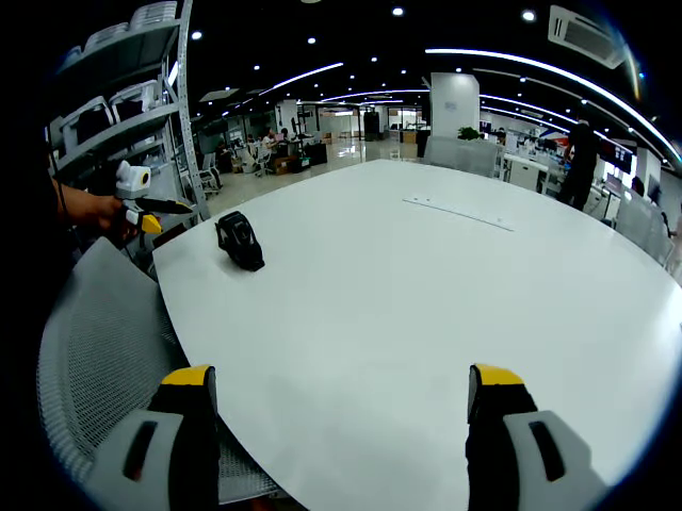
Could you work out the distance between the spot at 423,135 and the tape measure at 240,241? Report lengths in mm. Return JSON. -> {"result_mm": 6190}
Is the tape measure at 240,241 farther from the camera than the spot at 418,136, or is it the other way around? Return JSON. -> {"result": "spot at 418,136"}
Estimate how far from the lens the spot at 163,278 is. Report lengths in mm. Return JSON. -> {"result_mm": 354}
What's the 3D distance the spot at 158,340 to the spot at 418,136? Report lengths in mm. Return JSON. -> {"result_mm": 6351}
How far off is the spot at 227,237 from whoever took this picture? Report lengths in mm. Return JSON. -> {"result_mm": 345}
